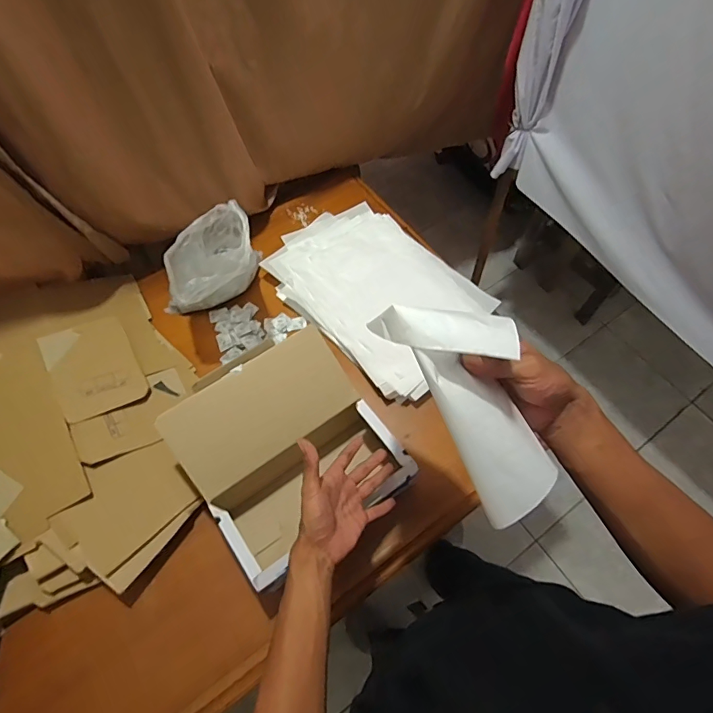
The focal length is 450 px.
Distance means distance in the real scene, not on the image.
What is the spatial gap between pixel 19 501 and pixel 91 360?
245 mm

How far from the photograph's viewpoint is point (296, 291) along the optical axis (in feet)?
2.96

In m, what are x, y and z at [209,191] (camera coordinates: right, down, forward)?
(-0.284, -0.319, 0.865)

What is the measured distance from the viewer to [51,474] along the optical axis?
694mm

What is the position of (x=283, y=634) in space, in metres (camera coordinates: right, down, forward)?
(-0.071, 0.272, 0.436)

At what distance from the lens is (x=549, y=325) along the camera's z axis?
72.91 inches

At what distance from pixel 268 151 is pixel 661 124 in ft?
2.42

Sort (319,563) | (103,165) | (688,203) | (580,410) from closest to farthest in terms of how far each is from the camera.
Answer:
(580,410)
(319,563)
(103,165)
(688,203)

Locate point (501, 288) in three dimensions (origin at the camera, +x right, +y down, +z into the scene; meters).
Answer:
(0.620, -0.292, 1.917)

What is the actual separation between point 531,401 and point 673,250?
0.77 meters

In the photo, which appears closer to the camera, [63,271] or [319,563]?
[319,563]

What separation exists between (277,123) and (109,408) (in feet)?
2.02

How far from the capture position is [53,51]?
0.56 metres

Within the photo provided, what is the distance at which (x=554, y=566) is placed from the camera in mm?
1348

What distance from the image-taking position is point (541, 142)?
3.289 ft

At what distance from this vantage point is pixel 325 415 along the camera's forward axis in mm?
705

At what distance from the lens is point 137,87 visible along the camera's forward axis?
650mm

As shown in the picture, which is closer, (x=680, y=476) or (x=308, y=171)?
(x=308, y=171)

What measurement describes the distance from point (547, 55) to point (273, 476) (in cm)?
92.3

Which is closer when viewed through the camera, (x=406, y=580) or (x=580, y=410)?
(x=580, y=410)

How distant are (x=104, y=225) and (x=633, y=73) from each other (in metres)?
1.00

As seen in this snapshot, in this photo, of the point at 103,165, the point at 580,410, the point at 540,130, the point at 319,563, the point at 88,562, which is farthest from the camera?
the point at 540,130

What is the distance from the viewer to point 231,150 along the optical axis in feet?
2.61
